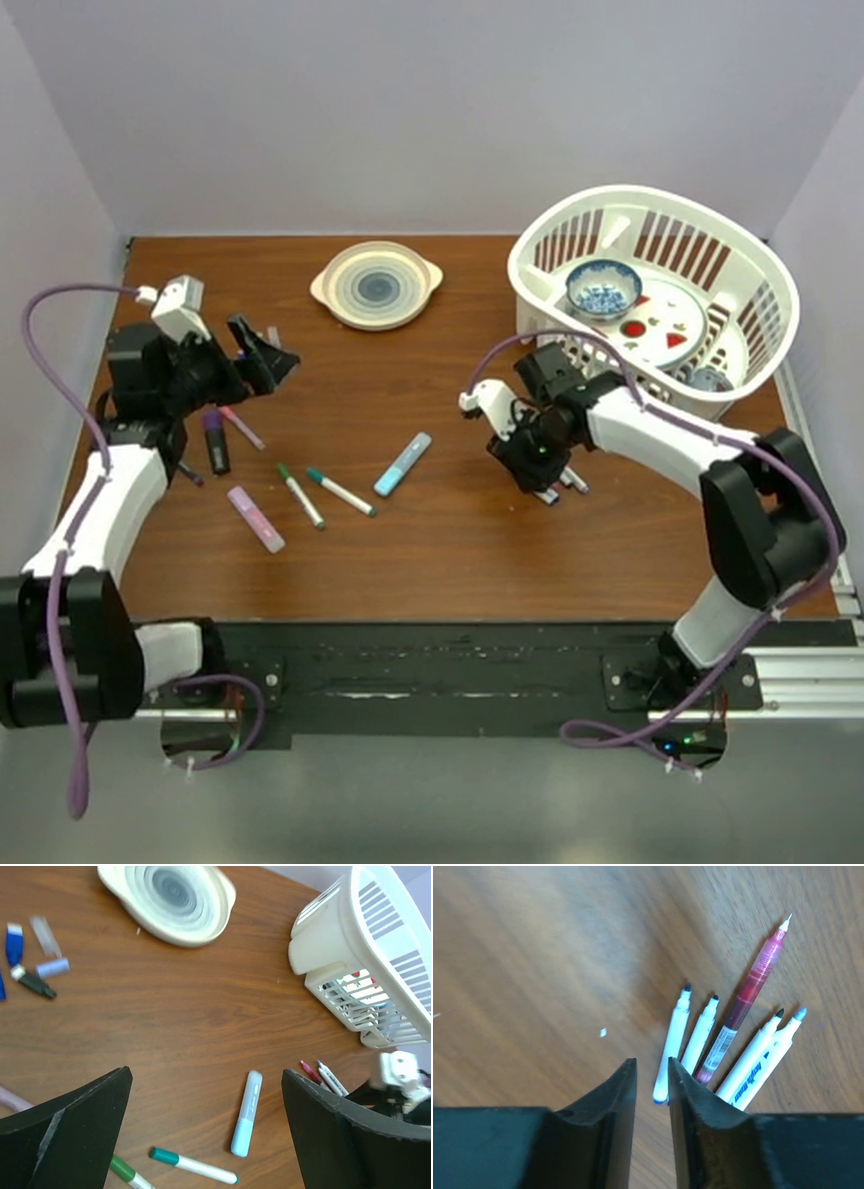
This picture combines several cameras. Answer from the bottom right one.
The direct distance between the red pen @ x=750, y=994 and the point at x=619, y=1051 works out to 3.5in.
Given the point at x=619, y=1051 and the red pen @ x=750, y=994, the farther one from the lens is the point at x=619, y=1051.
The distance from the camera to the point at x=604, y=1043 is 6.8in.
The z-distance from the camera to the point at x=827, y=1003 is 5.9in.
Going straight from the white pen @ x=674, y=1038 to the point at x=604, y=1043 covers 1.8in.
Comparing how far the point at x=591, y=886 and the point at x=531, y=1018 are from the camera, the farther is the point at x=531, y=1018.
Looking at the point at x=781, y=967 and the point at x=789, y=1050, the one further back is the point at x=789, y=1050.
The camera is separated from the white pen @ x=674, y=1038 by 6.3in.
